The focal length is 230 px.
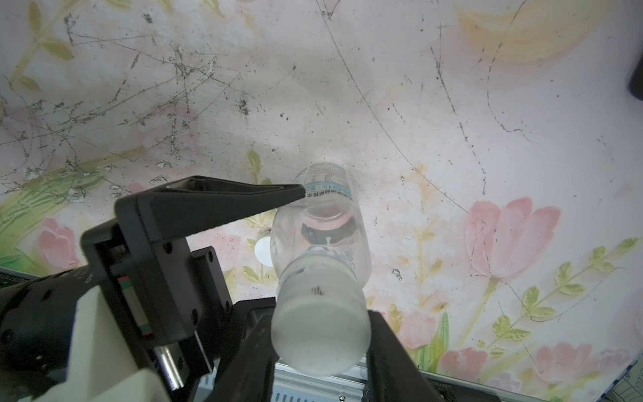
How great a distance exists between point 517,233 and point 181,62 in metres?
0.402

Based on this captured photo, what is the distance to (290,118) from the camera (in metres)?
0.232

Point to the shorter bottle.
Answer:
[318, 225]

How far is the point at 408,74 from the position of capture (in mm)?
216

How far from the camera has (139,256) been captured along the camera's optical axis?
102 mm

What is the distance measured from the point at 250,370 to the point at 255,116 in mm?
212

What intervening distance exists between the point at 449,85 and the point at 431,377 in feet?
1.228

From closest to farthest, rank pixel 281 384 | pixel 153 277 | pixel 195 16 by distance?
pixel 153 277, pixel 195 16, pixel 281 384

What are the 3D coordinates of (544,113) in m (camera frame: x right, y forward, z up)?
(0.224, 0.222, 0.076)

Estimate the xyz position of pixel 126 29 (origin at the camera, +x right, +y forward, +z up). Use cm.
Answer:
(-18.2, 21.3, 14.7)

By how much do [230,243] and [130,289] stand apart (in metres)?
0.175

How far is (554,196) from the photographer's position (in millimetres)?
247

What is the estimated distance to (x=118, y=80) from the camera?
0.227 meters

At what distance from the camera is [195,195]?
0.357 ft

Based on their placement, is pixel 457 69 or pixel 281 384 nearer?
pixel 457 69

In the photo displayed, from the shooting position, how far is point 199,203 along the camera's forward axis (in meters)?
0.110

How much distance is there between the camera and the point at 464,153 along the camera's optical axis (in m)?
0.236

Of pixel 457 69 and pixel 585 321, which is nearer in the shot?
pixel 457 69
